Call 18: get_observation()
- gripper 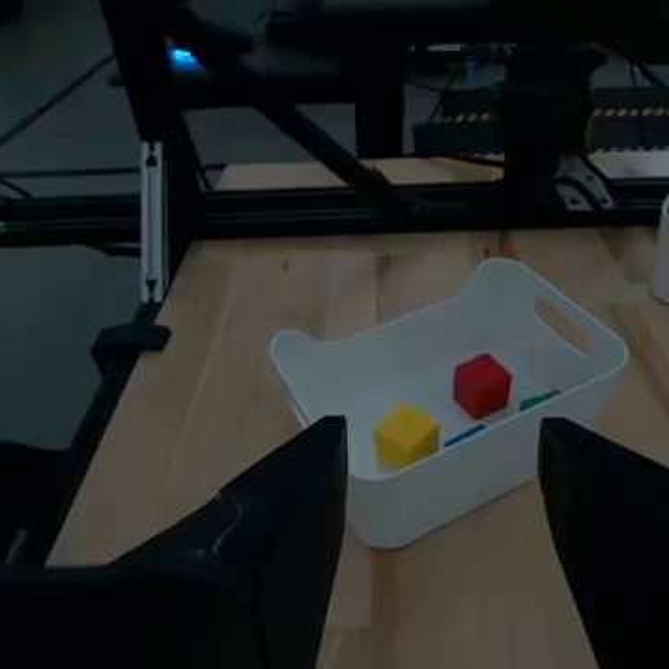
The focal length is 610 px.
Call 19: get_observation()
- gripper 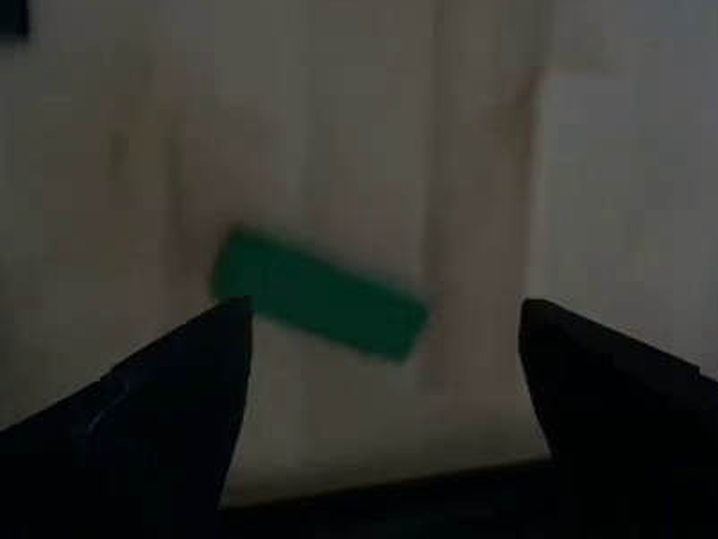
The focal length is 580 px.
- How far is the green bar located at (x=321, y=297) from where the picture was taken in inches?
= 8.2
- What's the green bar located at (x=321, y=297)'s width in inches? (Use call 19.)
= 1.0
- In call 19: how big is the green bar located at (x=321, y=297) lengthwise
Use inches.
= 3.2
